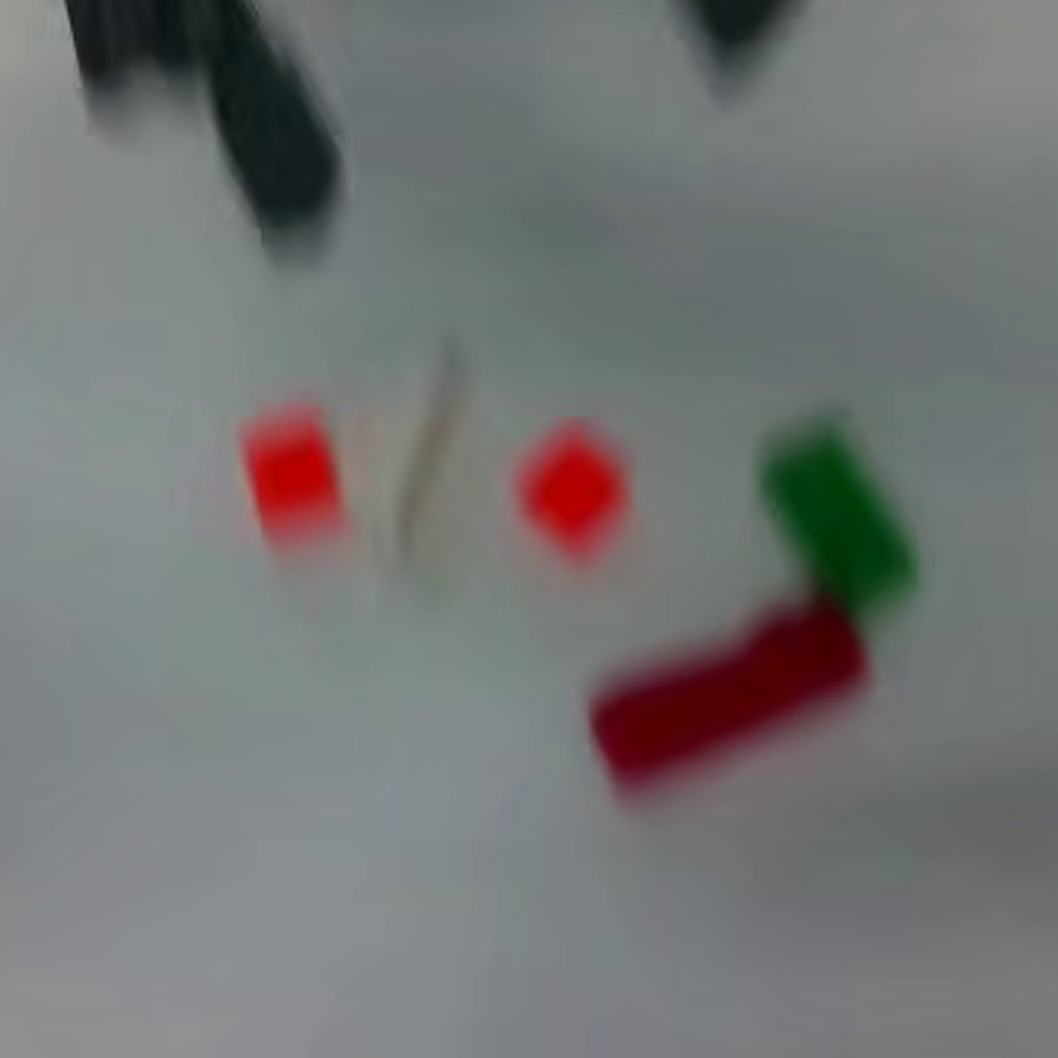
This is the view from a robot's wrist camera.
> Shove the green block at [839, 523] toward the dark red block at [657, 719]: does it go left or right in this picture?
Left.
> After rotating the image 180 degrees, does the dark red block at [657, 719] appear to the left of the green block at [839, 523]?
No.
